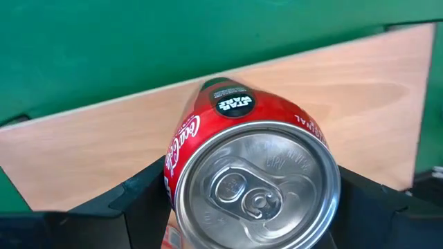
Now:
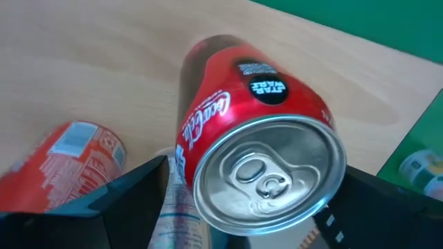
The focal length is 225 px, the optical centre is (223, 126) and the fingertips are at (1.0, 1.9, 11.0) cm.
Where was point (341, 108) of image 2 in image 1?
[342, 110]
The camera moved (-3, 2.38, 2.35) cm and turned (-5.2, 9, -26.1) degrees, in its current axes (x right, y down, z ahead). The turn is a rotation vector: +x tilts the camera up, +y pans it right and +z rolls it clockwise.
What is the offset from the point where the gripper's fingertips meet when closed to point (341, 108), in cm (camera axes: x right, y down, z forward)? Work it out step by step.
Same point in image 1: (342, 110)
Lens distortion: small
With the camera's turn undone = (342, 110) rotated by (5.2, -9, 26.1) degrees = (301, 135)
Parallax in x = 301 - 341 = -40 px
Pixels from centre = 301 - 223 = 78 px
Depth = (focal length * move right - pixels from centre * move ahead) / parallax = (225 * (-3) - 78 * 2.35) / (-40) = (-675 - 183.3) / (-40) = -858.3 / (-40) = 21.5 cm
Right of the camera = (x - centre x) * depth / focal length = (341 - 223) * 21.5 / 225 = 11.3 cm
Down from the camera = (y - centre y) * depth / focal length = (108 - 126) * 21.5 / 225 = -1.7 cm
Offset = (right, down, depth) - fingertips = (11.3, -1.7, 21.5) - (1.0, 1.9, 11.0) = (10.3, -3.6, 10.5) cm
Would closing now pinch that exact spot? no
